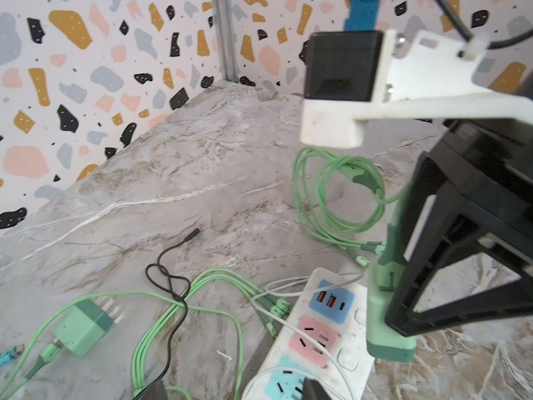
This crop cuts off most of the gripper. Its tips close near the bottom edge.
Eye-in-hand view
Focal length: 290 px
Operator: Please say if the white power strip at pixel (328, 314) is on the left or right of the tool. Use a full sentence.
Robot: Compared with the jaws, the white power strip at pixel (328, 314) is off to the right.
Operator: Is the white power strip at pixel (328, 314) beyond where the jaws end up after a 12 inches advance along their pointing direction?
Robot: no
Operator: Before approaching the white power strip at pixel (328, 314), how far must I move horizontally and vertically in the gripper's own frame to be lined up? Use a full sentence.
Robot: To center the white power strip at pixel (328, 314) on the tool axis, the gripper moves 3.4 inches to the right and 3.8 inches down.
